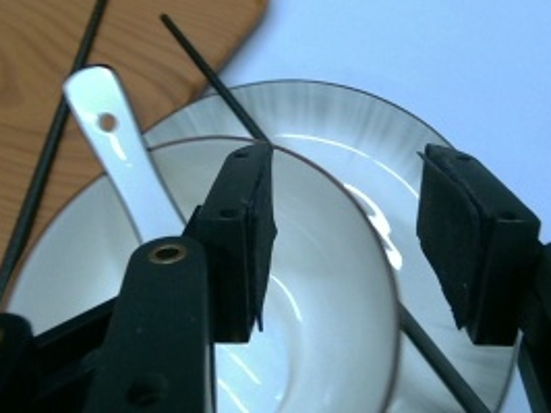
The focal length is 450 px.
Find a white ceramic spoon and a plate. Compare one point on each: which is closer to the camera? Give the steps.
White ceramic spoon: at (96, 98), depth ≈ 14.3 cm
Plate: at (315, 366), depth ≈ 16.5 cm
Comparison: 14.3 < 16.5
Answer: white ceramic spoon
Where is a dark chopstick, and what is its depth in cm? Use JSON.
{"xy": [30, 208], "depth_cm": 21.5}
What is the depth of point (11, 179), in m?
0.223
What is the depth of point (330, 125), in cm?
22.0
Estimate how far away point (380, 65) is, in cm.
25.7
